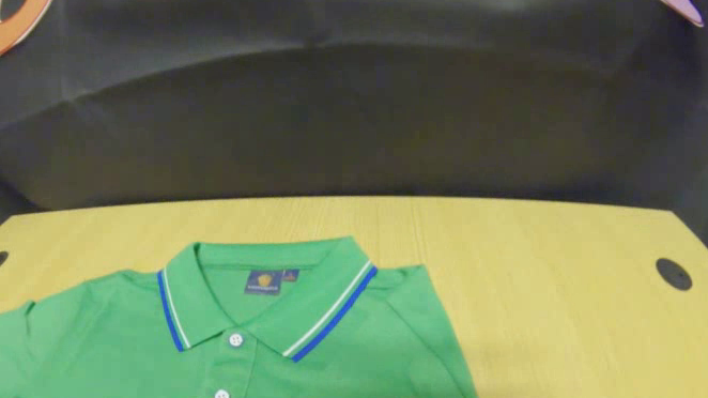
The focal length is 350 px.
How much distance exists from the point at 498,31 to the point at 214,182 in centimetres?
36.5

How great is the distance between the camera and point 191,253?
27.4 cm

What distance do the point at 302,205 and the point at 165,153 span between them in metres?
0.181

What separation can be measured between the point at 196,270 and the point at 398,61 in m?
0.280

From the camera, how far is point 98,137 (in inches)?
12.97

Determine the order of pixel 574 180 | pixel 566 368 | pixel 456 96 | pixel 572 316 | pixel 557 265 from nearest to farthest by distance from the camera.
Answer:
pixel 566 368 → pixel 572 316 → pixel 557 265 → pixel 456 96 → pixel 574 180

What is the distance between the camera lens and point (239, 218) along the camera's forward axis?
351mm

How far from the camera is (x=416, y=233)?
325mm

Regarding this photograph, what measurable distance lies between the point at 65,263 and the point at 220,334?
24.6cm

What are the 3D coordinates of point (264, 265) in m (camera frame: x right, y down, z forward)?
(-0.075, 0.063, 0.278)

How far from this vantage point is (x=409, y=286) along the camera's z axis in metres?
0.261

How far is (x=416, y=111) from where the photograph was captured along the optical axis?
0.333 meters

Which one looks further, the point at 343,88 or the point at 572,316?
the point at 343,88

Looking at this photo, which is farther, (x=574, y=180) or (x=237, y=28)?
(x=574, y=180)

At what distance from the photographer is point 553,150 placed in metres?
0.342

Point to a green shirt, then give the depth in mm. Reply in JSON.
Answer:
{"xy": [105, 368], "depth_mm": 171}

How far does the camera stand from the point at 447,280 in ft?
0.891

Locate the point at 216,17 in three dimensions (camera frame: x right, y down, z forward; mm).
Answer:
(-123, -212, 278)

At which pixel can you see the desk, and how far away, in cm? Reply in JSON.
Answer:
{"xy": [565, 314], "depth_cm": 23.1}
